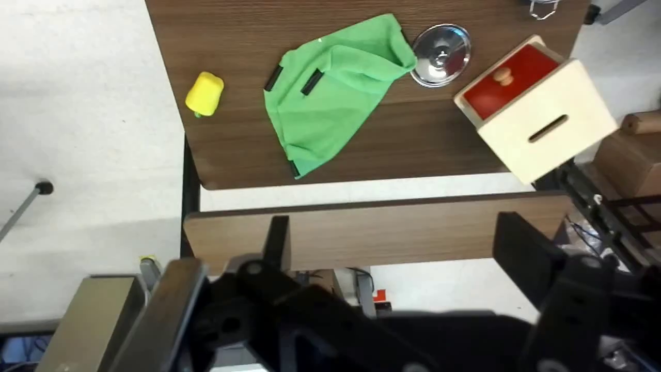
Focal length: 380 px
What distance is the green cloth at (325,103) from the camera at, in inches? 23.4
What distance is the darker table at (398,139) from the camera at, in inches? 25.5
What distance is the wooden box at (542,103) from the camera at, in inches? 19.3
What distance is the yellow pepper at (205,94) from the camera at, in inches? 21.2
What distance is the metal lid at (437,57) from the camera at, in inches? 21.8
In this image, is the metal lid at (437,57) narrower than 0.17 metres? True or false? True.
